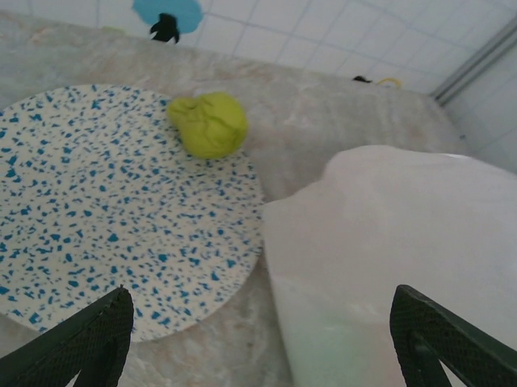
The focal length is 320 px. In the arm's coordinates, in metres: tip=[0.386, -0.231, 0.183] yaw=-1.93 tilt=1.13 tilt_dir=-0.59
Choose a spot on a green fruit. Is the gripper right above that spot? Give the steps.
Green fruit: at (208, 122)
Where the gripper would land: (158, 365)
Gap right in the image ≈ 0.004 m
Gap up in the image ≈ 0.193 m
Image right, in the arm's axes = (cos(yaw), sin(yaw)) = (cos(-1.93), sin(-1.93)) = (-0.352, -0.936)
Image up, in the arm's axes = (-sin(yaw), cos(yaw)) = (0.936, -0.352)
Move = gap right × image right + gap up × image up = 0.004 × (-0.352, -0.936) + 0.193 × (0.936, -0.352) = (0.179, -0.072) m
Goal = tip + move = (0.386, -0.231) + (0.179, -0.072) = (0.565, -0.303) m
Distance to move = √(0.179² + (-0.072)²) = 0.193 m
Lined up (within 0.02 m)? 0.193 ≥ 0.02, so no
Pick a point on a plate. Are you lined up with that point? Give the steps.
Plate: at (106, 218)
Where the gripper would land: (158, 365)
Gap right in the image ≈ -0.061 m
Gap up in the image ≈ 0.105 m
Image right, in the arm's axes = (cos(yaw), sin(yaw)) = (cos(-1.93), sin(-1.93)) = (-0.352, -0.936)
Image up, in the arm's axes = (-sin(yaw), cos(yaw)) = (0.936, -0.352)
Move = gap right × image right + gap up × image up = -0.061 × (-0.352, -0.936) + 0.105 × (0.936, -0.352) = (0.120, 0.020) m
Goal = tip + move = (0.386, -0.231) + (0.120, 0.020) = (0.506, -0.211) m
Distance to move = √(0.120² + 0.020²) = 0.122 m
Lined up (within 0.02 m)? 0.122 ≥ 0.02, so no
